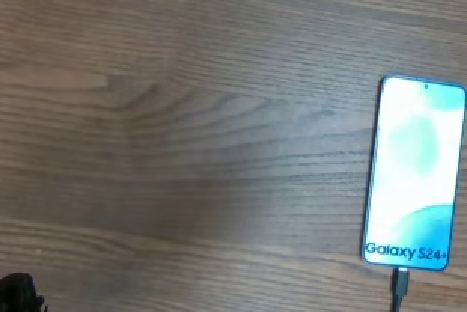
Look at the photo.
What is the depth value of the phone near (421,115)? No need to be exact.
412 mm

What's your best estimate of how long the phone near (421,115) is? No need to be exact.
158 mm

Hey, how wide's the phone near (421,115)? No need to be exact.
74 mm

